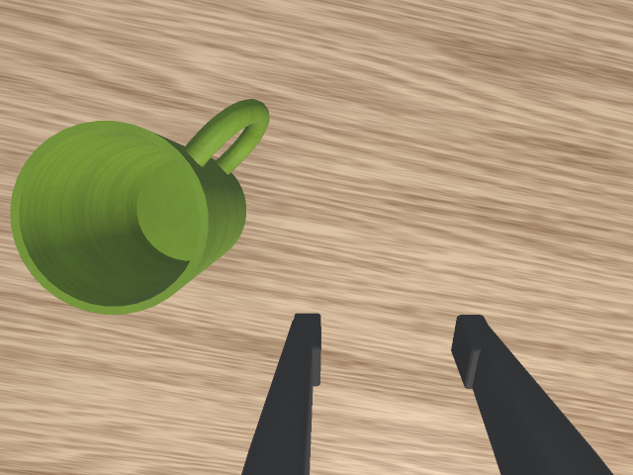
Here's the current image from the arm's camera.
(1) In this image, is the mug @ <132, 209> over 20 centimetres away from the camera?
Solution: Yes.
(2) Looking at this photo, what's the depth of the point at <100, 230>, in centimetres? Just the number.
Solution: 20.3
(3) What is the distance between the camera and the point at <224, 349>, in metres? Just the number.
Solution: 0.266
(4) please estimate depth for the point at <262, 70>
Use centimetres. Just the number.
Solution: 25.1
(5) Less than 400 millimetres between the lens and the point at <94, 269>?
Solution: Yes.
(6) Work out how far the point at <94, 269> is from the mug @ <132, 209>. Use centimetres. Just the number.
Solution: 7.3
